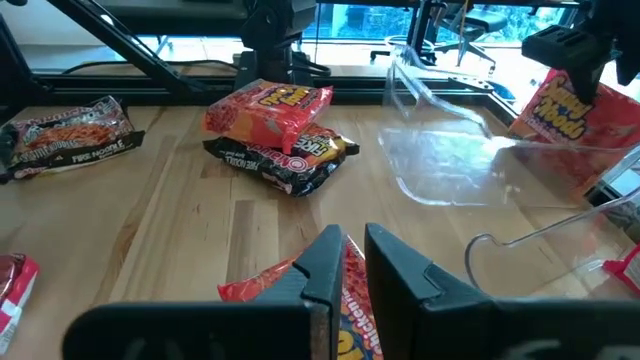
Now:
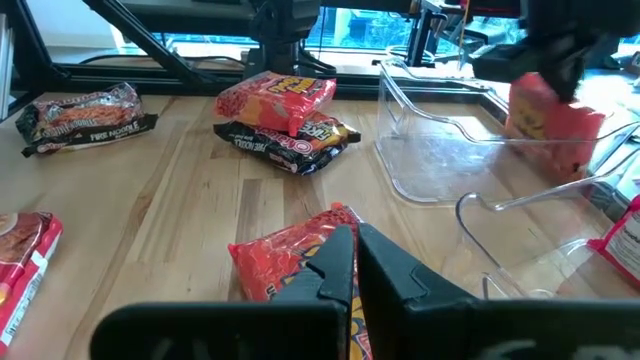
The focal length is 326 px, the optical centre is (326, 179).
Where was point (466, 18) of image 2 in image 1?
[467, 6]
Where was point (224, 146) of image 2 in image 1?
[215, 163]
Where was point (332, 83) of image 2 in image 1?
[328, 91]
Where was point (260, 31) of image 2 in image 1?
[253, 36]
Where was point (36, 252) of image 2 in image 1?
[7, 301]
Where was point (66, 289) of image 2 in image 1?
[42, 340]
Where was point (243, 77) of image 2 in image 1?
[234, 86]
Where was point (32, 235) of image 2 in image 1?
[3, 282]
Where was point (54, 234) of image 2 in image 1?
[28, 278]
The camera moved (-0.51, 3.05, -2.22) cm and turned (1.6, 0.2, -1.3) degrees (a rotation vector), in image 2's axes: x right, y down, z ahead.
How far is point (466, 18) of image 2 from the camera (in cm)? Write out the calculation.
Match in image 1: (467, 6)
Lens distortion: small
Without the rotation = (467, 6) rotated by (-1.6, -0.2, 1.3) degrees = (467, 21)
Shift in y = 21 - 18 = 3 px, too small to triangulate
Estimated depth: about 203.5 cm
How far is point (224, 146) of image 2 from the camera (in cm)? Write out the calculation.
Match in image 1: (215, 163)
Lens distortion: small
Without the rotation = (215, 163) rotated by (-1.6, -0.2, 1.3) degrees = (214, 170)
Shift in y = 170 - 146 = 24 px
Pixels from centre = 170 - 179 = -9 px
Depth = (focal length * move down - pixels from centre * move ahead) / shift = (326 * 3.05 - (-9) * (-2.22)) / 24 = (994.3 - 19.98) / 24 = 974.32 / 24 = 40.6 cm
